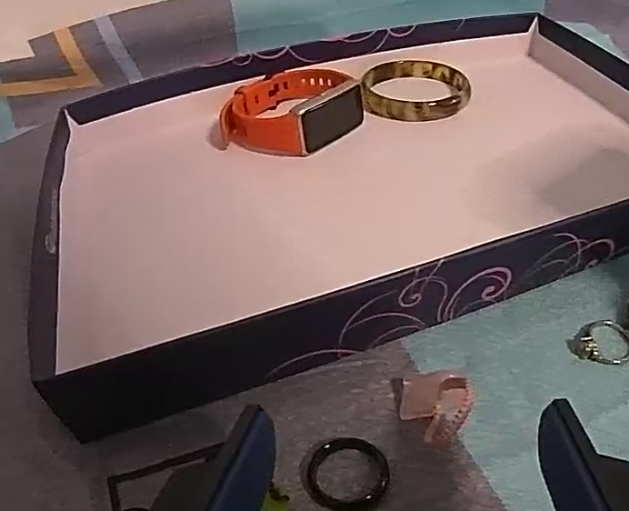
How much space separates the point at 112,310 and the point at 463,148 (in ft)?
0.566

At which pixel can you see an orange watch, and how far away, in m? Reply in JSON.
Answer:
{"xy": [289, 117], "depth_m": 0.247}

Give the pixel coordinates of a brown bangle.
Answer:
(415, 93)

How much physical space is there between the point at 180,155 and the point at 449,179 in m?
0.132

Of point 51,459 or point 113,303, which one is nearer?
point 51,459

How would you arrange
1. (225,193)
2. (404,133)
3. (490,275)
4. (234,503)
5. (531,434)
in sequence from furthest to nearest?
(404,133), (225,193), (490,275), (531,434), (234,503)

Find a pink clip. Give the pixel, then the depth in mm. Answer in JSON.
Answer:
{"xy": [437, 401], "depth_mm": 157}

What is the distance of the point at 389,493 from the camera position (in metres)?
0.141

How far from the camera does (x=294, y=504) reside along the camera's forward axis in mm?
141

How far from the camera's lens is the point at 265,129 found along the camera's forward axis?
256mm

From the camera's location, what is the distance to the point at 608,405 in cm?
15.0

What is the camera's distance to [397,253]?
208 millimetres

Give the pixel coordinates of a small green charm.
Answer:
(272, 510)

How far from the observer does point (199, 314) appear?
194 millimetres

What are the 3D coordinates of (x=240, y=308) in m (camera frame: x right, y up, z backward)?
(-0.026, -0.018, -0.194)

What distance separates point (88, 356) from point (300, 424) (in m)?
0.081

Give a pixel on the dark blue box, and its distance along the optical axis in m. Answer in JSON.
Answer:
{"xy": [310, 338], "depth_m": 0.162}

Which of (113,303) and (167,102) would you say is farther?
(167,102)

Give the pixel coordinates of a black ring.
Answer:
[345, 475]

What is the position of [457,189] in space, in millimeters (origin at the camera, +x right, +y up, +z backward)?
(61, 29, -233)

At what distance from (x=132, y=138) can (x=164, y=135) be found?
0.018 m

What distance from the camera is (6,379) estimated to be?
0.180 m

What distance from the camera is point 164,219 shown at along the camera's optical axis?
236mm
